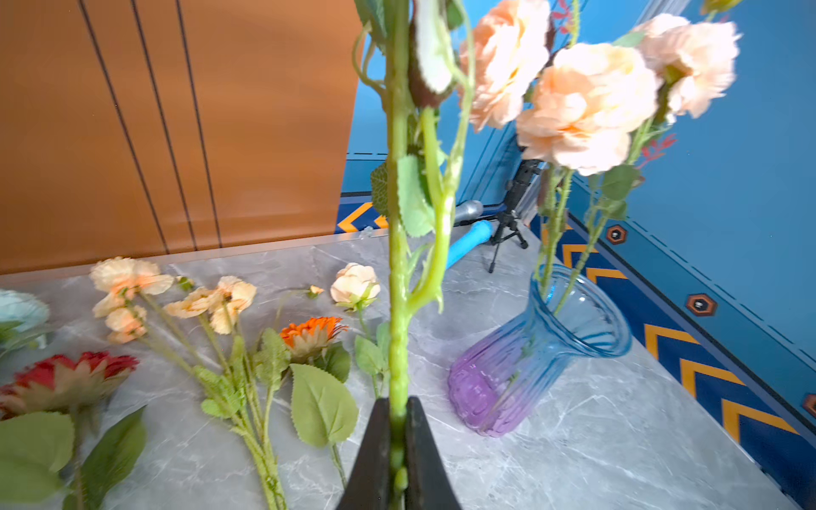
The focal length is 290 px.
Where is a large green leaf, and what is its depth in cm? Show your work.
Pixel: (324, 408)
Opposite edges: (291, 406), (355, 404)
Span in the image = sqrt((355 - 291)**2 + (406 - 404)**2) = 64 px
Physical span ~ 7.3 cm
Distance = focal length * physical span / span in the image = 290 * 7.3 / 64 = 33.1 cm
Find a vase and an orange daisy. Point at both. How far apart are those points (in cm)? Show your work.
Vase: pixel (500, 379), depth ~ 33.3 cm
Orange daisy: pixel (310, 337), depth ~ 34.2 cm
Difference across the image ~ 22.8 cm
Depth difference = 34.2 - 33.3 = 0.9 cm
Straight-line distance = sqrt(difference across the image**2 + depth difference**2) = sqrt(22.8**2 + 0.9**2) = 22.8 cm
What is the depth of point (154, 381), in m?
0.325
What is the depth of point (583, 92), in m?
0.161
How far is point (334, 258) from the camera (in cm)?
52.8
